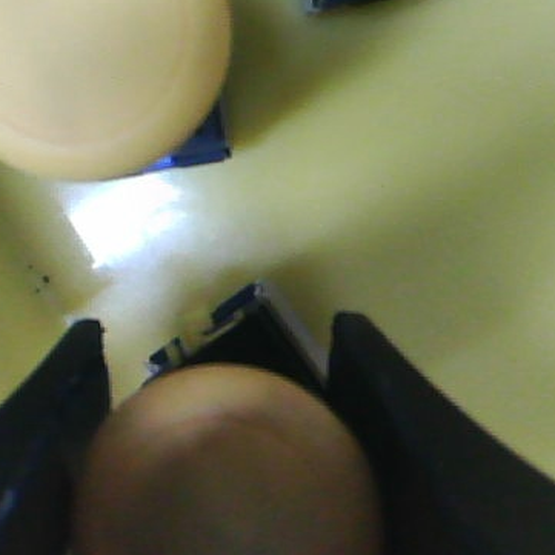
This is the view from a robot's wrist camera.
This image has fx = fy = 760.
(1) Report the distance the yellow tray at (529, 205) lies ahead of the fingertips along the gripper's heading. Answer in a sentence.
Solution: The yellow tray at (529, 205) is 5.6cm ahead.
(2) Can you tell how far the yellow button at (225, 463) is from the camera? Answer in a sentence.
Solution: The yellow button at (225, 463) sits about 8.4cm away.
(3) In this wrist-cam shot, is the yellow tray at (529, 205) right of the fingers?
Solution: Yes
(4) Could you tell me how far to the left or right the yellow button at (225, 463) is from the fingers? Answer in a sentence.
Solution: It comes to 0.2cm left.
